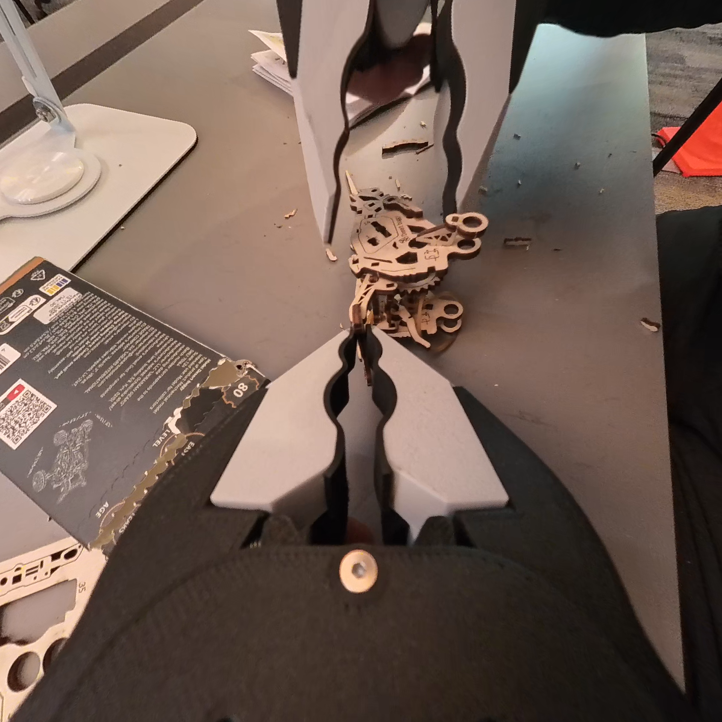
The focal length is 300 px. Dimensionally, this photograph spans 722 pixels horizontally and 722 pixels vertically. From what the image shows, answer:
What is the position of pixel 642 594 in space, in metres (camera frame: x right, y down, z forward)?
(0.123, 0.101, 0.132)

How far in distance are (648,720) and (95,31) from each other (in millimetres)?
701

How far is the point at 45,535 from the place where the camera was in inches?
5.77

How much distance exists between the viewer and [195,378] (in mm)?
151

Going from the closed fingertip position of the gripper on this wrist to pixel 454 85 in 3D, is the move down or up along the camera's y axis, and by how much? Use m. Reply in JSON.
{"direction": "up", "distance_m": 0.106}

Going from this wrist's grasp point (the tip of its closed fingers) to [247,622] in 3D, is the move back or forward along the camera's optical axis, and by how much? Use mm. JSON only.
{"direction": "back", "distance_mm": 108}

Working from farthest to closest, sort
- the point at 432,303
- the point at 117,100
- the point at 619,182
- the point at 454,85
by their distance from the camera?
the point at 117,100 → the point at 619,182 → the point at 432,303 → the point at 454,85

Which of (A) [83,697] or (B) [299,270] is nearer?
(A) [83,697]

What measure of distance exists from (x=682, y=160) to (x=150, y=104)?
1.872 meters

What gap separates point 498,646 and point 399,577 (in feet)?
0.050

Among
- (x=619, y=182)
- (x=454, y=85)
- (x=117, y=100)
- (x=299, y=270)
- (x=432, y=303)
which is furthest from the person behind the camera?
(x=117, y=100)

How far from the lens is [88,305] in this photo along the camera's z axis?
175 mm

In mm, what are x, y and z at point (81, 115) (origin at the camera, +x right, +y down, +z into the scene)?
(-278, -244, 302)

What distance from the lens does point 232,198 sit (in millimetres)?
249

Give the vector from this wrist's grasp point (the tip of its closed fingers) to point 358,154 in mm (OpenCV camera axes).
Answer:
(-2, -168, 117)

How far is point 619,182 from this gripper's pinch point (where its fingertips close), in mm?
261

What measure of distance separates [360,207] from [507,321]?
0.377 ft

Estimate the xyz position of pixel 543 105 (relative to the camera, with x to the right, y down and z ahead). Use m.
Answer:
(0.177, -0.247, 0.293)

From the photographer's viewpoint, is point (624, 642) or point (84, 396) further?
point (84, 396)

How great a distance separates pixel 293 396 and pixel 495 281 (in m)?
0.172

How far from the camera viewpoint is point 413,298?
0.543ft

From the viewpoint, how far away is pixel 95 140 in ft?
0.928

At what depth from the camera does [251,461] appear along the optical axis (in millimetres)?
72

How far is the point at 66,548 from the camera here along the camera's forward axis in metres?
0.142

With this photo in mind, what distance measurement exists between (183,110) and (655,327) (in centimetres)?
44.5

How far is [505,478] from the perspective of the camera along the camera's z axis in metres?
0.068

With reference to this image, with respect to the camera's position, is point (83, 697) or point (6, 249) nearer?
point (83, 697)
